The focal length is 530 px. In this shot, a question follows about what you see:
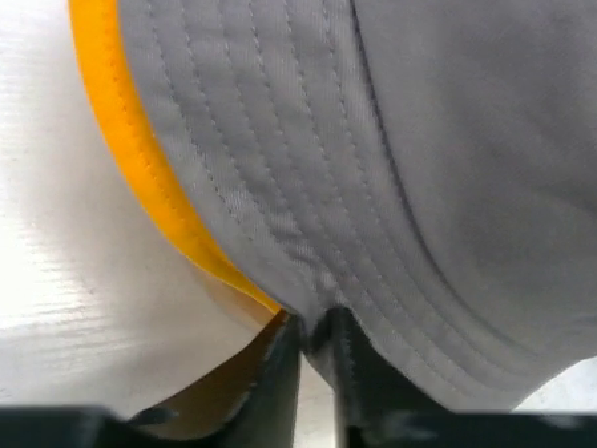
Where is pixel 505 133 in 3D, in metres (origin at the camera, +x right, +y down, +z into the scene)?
(0.048, -0.021, 0.119)

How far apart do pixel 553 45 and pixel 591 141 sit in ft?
0.070

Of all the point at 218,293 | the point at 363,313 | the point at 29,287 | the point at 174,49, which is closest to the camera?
the point at 174,49

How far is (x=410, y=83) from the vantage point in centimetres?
12.5

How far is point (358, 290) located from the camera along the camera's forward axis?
0.475 feet

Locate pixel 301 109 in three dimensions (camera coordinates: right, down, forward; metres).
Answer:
(0.001, -0.027, 0.128)

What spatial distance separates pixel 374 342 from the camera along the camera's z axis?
0.151 m

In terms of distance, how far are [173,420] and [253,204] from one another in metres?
0.073

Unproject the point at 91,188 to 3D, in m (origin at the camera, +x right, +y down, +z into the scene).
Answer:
(-0.088, -0.015, 0.230)

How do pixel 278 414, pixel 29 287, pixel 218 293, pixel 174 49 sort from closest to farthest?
pixel 278 414 → pixel 174 49 → pixel 29 287 → pixel 218 293

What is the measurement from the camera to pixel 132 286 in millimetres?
229

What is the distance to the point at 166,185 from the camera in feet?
0.442

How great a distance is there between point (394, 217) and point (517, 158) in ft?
0.111

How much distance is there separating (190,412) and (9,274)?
165mm

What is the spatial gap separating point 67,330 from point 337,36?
0.529 feet

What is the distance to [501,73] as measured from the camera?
11.6cm

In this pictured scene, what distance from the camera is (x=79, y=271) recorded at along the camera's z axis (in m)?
0.221

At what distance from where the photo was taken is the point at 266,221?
0.138 meters

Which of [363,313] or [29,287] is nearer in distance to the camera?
[363,313]

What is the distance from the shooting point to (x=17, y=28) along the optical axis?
0.230 m

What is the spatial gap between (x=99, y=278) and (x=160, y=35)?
0.131 m

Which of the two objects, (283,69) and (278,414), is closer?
(278,414)

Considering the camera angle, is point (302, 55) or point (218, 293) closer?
point (302, 55)
